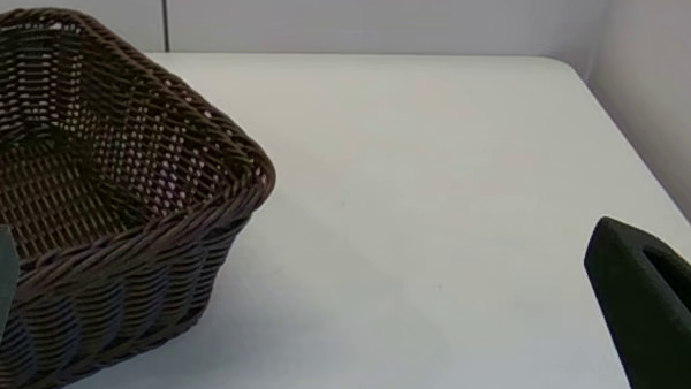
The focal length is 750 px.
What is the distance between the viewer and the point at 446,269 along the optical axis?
480 mm

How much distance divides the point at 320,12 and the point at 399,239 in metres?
0.298

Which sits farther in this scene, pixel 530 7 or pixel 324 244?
pixel 530 7

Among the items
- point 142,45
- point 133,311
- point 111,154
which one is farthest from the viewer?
point 142,45

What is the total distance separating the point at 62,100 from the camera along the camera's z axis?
0.521 meters

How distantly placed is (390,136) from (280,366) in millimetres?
268

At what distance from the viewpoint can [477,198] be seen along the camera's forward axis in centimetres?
55.1

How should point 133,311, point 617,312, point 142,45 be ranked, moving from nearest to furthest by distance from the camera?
point 617,312 → point 133,311 → point 142,45

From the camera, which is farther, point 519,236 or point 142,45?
point 142,45

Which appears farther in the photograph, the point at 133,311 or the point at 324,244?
the point at 324,244

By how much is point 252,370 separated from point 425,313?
11.1 centimetres

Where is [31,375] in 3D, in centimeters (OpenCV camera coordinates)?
(-15.0, 8.6, 33.2)

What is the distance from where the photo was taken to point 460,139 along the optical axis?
0.619 m

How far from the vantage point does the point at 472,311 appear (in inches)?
17.69

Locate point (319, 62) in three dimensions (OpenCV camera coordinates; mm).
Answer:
(-27, -123, 723)

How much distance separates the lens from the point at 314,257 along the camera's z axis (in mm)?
479

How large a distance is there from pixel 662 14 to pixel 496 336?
363mm

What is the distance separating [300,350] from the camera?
409 mm

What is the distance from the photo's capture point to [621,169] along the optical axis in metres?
0.603

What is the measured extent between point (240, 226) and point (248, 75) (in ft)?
1.179

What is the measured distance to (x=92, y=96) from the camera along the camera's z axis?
0.498 metres

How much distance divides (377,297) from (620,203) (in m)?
0.213

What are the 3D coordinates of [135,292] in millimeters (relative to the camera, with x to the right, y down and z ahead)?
(-99, 46, 338)
